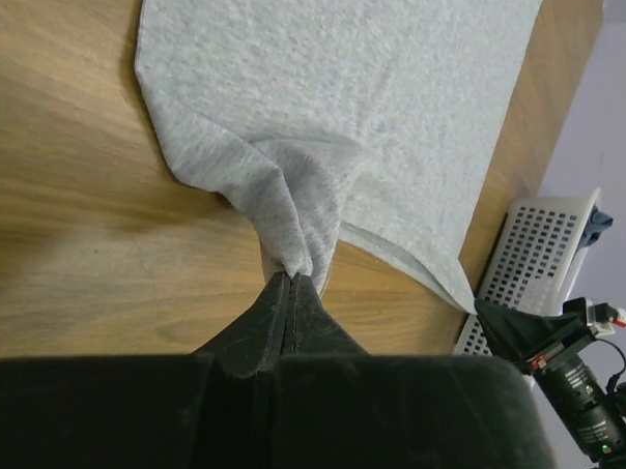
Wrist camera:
Input: Quick one: depth of the surface at 581,128 in cm?
Output: 77.6 centimeters
Input: Could you check which is nearer to the camera, the surface at 313,237 or the surface at 154,232?
Output: the surface at 154,232
Input: Out of the surface at 103,213 and the surface at 258,172, which is closer in?
Output: the surface at 103,213
Input: How far apart, point to point, are the surface at 313,237 and the surface at 258,172 in cm?
Output: 4.2 centimeters
Input: Estimate how far from the lens the surface at 442,69 is. Answer in cm.
Output: 32.1 centimeters
Input: depth of the surface at 83,313
Answer in cm.
Output: 15.8 centimeters
Input: Q: distance between the surface at 442,69 and the surface at 154,232 in cm?
Output: 26.1 centimeters
Input: How far is the surface at 83,313 away from the surface at 581,128 in cm?
Output: 89.7 centimeters
